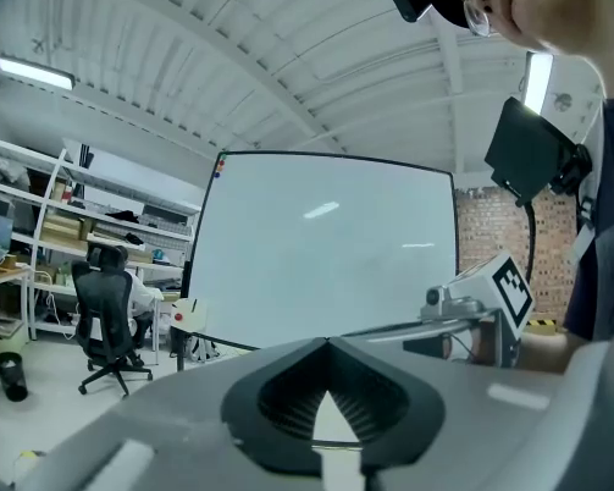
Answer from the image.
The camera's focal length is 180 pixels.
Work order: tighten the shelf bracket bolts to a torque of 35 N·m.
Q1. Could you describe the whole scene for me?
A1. This is a wide-angle view of a bright indoor workspace with a white ribbed ceiling and a large whiteboard in the middle. On the left are cluttered white shelves and a black office chair, while on the right there is a brick wall, a device with a black-and-white square tag and part of a person. Dark gripper jaws fill the bottom of the view.

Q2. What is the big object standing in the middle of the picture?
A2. It is a large whiteboard with a dark frame.

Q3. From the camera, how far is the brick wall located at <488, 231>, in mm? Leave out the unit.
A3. 1579

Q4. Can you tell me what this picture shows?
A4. It shows a workshop or lab seen past a dark gripper, with a whiteboard, storage shelves, an office chair and a person partly in view on the right.

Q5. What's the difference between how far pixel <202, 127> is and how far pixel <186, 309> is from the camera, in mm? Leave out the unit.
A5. 1387

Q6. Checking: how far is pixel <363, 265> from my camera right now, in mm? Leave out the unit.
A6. 688

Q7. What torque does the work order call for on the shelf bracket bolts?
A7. The work order calls for a torque of 35 N·m.

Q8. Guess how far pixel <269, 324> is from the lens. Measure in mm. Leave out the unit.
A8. 683

